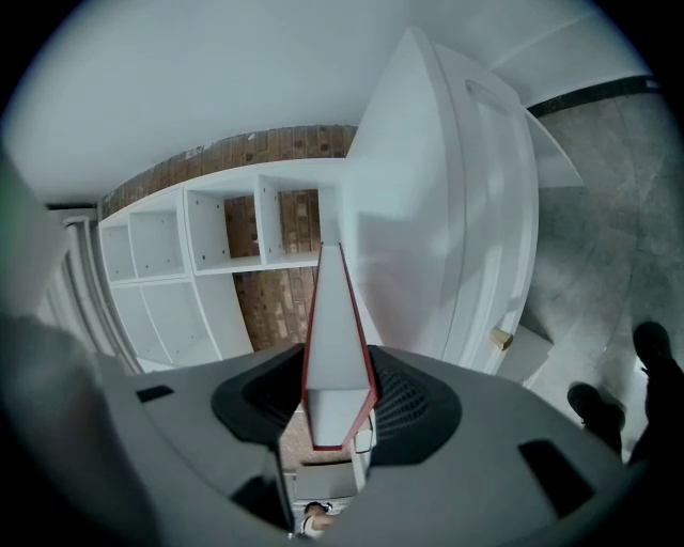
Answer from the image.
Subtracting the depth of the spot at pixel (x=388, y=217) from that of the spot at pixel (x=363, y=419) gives -0.112 m.
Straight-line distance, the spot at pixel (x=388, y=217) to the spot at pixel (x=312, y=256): 0.376 m.
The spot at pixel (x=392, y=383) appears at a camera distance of 0.065 m.
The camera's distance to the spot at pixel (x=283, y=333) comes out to 0.839 m.
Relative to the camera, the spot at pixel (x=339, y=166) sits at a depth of 0.396 m.
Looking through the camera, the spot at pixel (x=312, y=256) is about 0.533 m away.
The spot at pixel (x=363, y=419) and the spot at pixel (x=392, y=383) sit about 0.041 m from each other.
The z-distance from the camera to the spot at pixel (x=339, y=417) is 0.078 m.
